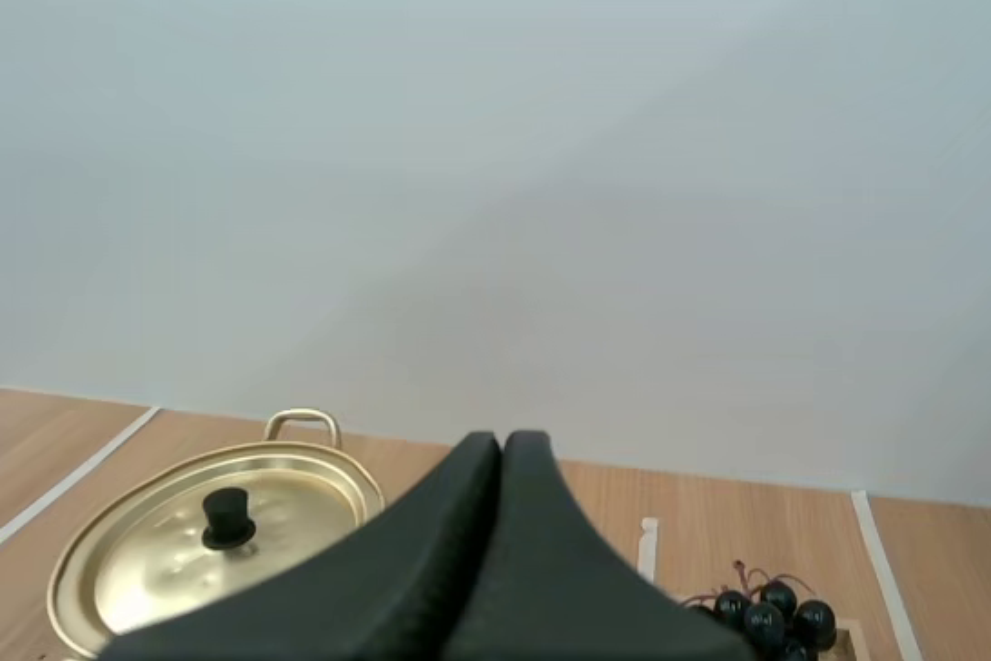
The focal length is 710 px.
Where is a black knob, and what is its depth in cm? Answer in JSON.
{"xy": [227, 520], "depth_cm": 37.9}
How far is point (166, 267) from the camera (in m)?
0.57
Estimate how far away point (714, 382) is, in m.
0.54
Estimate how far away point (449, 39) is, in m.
0.47
